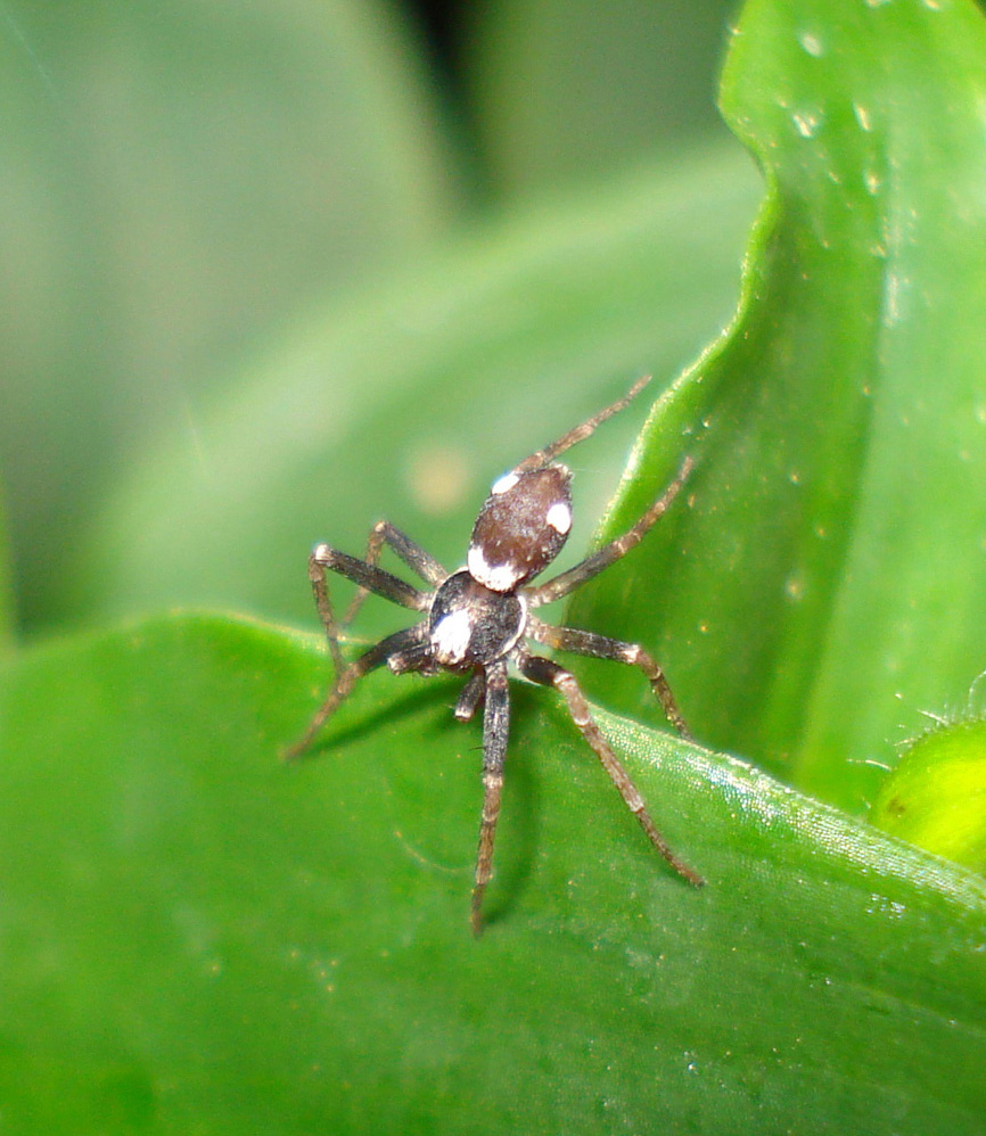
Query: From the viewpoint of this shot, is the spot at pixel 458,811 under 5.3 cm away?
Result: yes
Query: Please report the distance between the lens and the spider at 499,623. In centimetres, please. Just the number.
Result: 4.0
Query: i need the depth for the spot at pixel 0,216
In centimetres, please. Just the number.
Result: 5.5
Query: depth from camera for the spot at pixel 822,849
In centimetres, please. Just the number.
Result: 2.7
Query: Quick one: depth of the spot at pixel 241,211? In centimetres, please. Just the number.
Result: 6.0
